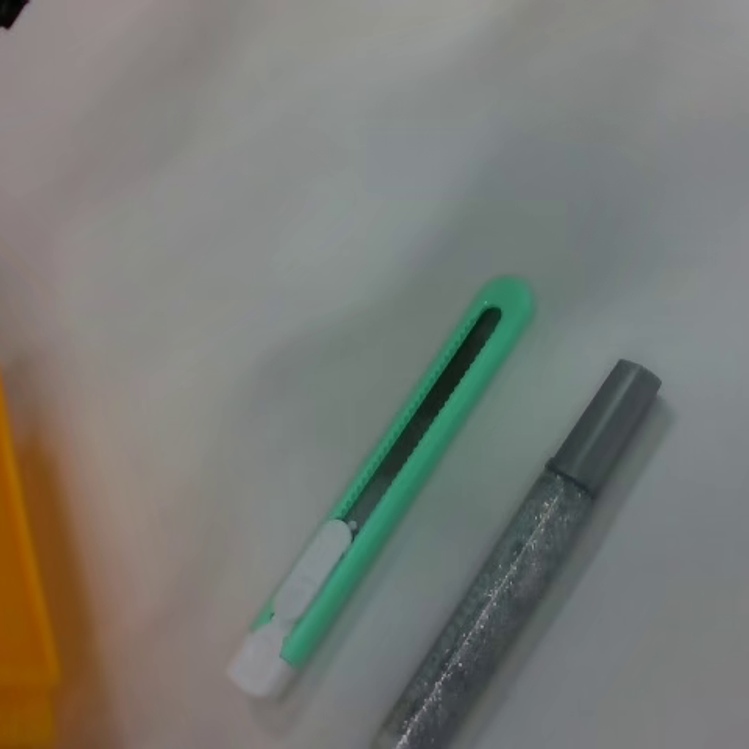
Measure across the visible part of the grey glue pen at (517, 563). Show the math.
Physical size ≈ 1.5 cm
Endpoints: (493, 548), (548, 583)
Size in pixels = sqrt((548 - 493)^2 + (583 - 548)^2) = 65 px
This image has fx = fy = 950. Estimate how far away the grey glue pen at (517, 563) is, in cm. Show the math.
Depth = focal length * physical size / size in pixels = 950 * 1.5 / 65 = 21.9 cm
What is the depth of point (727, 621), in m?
0.21
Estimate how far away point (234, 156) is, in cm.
33.3
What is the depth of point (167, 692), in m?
0.26
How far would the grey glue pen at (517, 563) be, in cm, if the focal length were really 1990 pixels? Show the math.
Depth = focal length * physical size / size in pixels = 1990 * 1.5 / 65 = 45.9 cm
